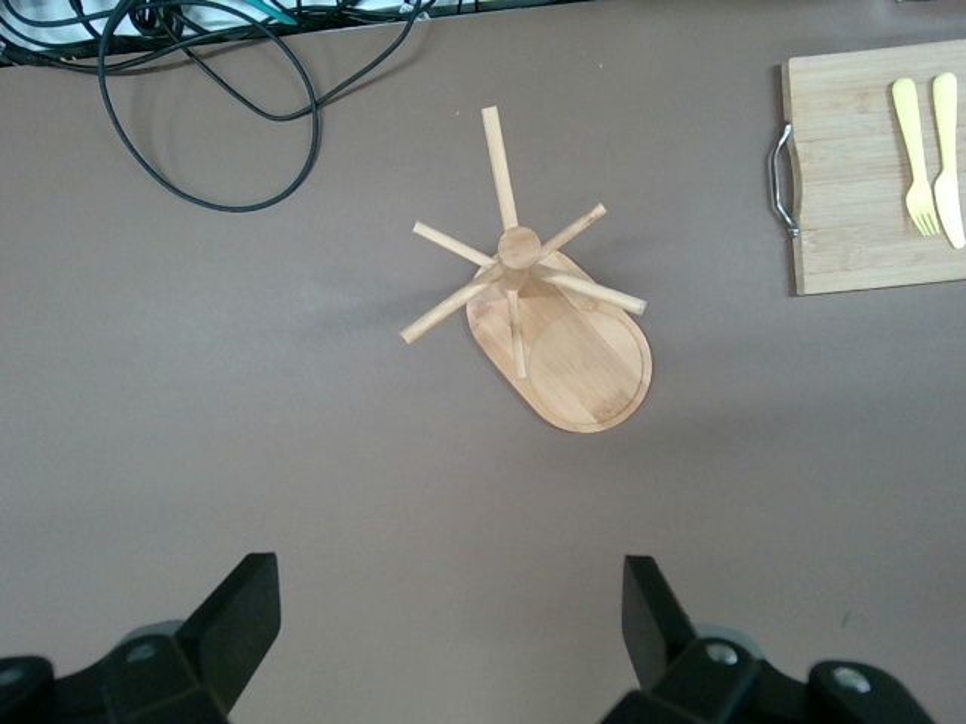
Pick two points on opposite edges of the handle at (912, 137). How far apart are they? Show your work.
Real size ~ 9.9 cm
Opposite edges: (901, 79), (921, 177)
Size in pixels = sqrt((921 - 901)**2 + (177 - 79)**2) = 100 px
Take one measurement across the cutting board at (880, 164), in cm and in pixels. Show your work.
Real size ~ 23.7 cm
Opposite edges: (873, 51), (888, 285)
Size in pixels = sqrt((888 - 873)**2 + (285 - 51)**2) = 234 px
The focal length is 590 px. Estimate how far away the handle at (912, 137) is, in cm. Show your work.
Depth = focal length * real size / size in pixels = 590 * 9.9 / 100 = 58.4 cm
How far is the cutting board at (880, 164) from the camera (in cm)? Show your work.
Depth = focal length * real size / size in pixels = 590 * 23.7 / 234 = 59.8 cm
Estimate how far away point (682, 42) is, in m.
0.601
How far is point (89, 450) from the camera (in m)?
0.629
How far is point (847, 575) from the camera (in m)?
0.634
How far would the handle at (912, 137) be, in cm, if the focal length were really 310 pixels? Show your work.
Depth = focal length * real size / size in pixels = 310 * 9.9 / 100 = 30.7 cm
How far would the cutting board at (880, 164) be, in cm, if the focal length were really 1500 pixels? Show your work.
Depth = focal length * real size / size in pixels = 1500 * 23.7 / 234 = 151.9 cm
